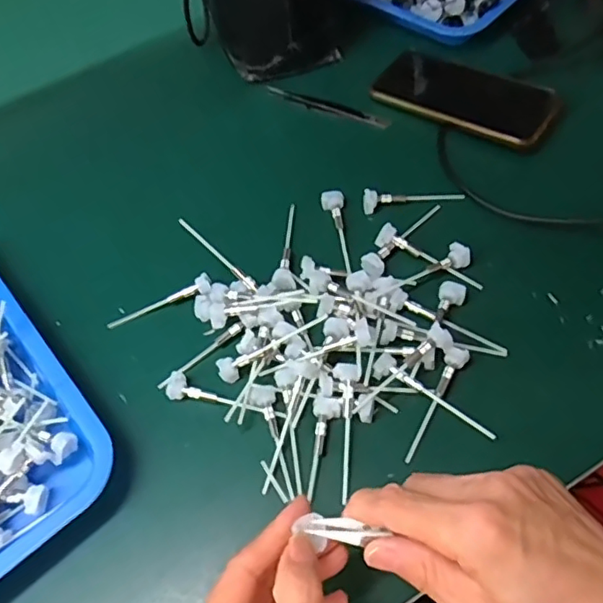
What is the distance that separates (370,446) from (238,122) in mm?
357

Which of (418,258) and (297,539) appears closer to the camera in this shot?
(297,539)

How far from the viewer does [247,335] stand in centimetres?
41.8

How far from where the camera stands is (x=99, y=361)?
42.8 cm

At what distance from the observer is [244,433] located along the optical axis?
15.38 inches

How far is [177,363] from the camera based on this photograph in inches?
16.64

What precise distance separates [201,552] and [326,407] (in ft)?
0.390

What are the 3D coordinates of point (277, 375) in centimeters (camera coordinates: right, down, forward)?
(-1.7, 5.2, 40.3)

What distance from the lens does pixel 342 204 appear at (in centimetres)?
48.4

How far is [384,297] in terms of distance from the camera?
0.428 metres

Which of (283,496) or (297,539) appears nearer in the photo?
(297,539)

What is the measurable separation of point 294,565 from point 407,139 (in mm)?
395

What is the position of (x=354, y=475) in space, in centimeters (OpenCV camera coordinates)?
(3.4, 11.3, 37.1)

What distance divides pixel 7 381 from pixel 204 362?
0.141 meters

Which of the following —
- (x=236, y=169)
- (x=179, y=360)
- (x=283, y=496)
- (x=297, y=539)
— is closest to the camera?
(x=297, y=539)

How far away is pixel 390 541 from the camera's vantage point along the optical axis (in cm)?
26.5

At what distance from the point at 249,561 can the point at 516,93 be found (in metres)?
0.481

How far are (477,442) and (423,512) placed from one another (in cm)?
14.2

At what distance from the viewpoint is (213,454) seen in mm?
384

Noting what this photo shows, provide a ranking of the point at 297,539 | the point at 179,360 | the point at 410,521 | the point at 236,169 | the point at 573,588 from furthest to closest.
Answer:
the point at 236,169 → the point at 179,360 → the point at 297,539 → the point at 410,521 → the point at 573,588

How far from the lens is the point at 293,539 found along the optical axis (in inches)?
10.83

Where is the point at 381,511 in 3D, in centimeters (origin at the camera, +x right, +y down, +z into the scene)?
(3.6, 9.6, 26.2)

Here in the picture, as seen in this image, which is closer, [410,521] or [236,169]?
[410,521]
